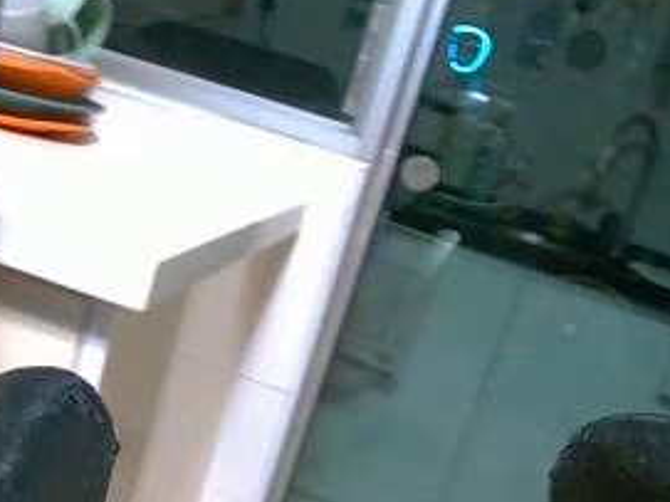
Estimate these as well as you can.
est. distance point (258, 431) to point (372, 95) (millimeters) = 373
point (60, 344) / point (357, 285) distance (millimeters) = 578
closer to camera (point (258, 431) vs point (60, 344)) = point (60, 344)
camera range to point (258, 359) (millimeters) = 1055
point (357, 285) distance from viewpoint (millimeters) = 1165
measured depth of point (231, 132) (millimeters) = 1063
